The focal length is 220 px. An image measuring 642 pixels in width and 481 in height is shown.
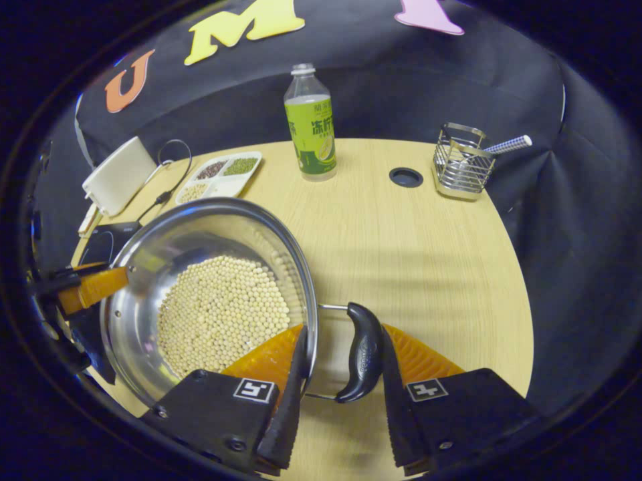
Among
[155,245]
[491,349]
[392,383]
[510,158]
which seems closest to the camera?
[392,383]

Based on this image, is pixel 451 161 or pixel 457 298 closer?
pixel 457 298

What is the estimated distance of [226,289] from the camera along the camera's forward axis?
8.81 inches

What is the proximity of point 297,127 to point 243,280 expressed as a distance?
235mm

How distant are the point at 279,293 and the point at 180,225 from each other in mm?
147

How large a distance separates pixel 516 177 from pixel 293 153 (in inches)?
28.63

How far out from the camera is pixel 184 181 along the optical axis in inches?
16.46

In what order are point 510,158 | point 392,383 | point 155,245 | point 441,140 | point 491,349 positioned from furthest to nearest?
1. point 510,158
2. point 441,140
3. point 155,245
4. point 491,349
5. point 392,383

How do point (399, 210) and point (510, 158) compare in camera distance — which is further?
point (510, 158)

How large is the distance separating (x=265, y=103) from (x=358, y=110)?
0.247 m

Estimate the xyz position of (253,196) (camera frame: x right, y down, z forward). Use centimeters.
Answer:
(-11.3, -8.3, 34.1)

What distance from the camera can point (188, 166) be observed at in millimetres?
441

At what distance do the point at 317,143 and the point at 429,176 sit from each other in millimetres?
198

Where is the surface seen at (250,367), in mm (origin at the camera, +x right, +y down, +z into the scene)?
(-37, 71, 86)

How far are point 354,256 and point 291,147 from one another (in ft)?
1.080

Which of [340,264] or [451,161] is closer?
[340,264]

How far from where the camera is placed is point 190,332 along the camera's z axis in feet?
0.644

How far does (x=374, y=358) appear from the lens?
0.105 metres

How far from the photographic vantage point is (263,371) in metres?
0.083

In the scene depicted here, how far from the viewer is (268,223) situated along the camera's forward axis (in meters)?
0.180

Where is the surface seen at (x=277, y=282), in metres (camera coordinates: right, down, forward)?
(-0.045, 0.049, 0.215)

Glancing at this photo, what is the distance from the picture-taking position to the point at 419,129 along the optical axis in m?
0.468

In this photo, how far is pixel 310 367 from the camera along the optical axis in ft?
0.338
